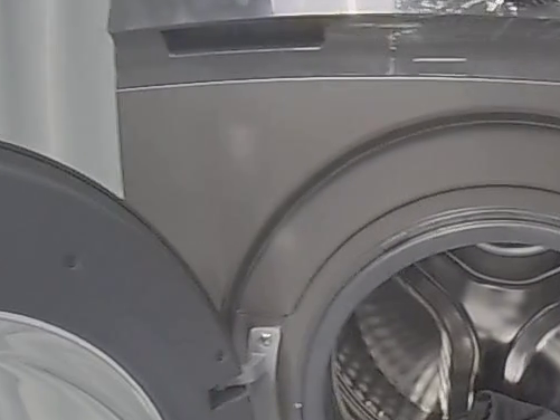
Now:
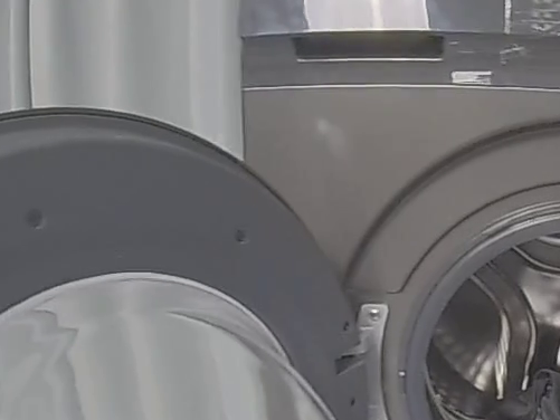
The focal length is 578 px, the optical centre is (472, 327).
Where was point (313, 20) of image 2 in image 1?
[186, 10]
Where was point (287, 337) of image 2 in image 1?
[143, 372]
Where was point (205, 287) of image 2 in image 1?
[33, 321]
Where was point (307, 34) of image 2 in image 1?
[179, 25]
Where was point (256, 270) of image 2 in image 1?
[99, 297]
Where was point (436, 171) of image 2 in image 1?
[327, 177]
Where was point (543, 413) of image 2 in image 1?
out of view
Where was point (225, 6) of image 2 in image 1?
hidden
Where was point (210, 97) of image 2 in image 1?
hidden
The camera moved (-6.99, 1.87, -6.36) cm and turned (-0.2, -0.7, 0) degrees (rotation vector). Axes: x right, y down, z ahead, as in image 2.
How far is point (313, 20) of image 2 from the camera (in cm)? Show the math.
In image 1: (186, 10)
Lens distortion: too large to triangulate
Depth ≈ 41.0 cm
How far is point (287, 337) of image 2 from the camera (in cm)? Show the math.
In image 1: (143, 372)
Lens distortion: too large to triangulate
Depth ≈ 40.0 cm
